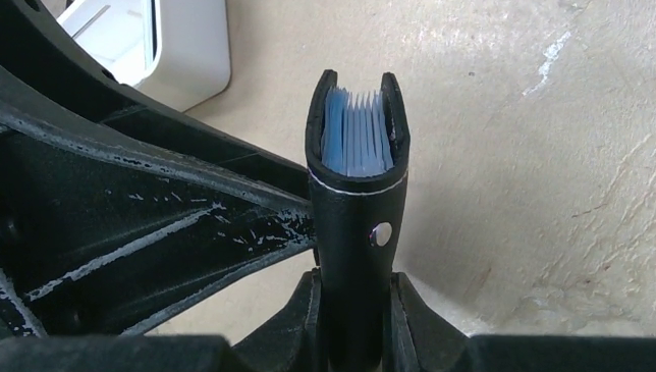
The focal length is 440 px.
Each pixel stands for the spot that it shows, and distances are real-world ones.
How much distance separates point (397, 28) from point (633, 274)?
0.526 ft

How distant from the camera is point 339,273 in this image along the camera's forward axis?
97mm

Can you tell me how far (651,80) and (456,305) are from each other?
122 millimetres

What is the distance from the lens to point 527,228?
0.597ft

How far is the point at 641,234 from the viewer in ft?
0.507

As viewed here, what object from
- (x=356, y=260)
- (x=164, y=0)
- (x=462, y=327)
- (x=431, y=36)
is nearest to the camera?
(x=356, y=260)

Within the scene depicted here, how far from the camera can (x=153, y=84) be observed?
0.952 feet

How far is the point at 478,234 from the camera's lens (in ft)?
0.644

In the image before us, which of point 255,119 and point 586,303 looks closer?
point 586,303

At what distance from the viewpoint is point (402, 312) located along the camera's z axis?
0.324 ft

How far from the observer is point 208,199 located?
0.439 ft

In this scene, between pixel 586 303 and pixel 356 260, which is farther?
pixel 586 303

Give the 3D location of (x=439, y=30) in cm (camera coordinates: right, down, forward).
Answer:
(5.6, -7.8, 21.6)

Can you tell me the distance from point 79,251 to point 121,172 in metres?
0.025

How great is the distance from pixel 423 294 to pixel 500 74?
109 millimetres

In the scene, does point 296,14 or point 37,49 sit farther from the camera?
point 296,14

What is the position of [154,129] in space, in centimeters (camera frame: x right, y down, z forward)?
(-5.5, -1.8, 14.5)

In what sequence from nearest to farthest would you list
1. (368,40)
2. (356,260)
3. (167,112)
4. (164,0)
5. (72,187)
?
(356,260)
(72,187)
(167,112)
(368,40)
(164,0)

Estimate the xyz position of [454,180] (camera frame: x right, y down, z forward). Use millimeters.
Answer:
(60, -2, 206)

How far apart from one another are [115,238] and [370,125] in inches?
3.32

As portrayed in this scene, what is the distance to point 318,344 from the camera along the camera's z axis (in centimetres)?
8.2

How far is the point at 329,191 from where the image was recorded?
81 millimetres

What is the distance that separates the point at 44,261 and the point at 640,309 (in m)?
0.195
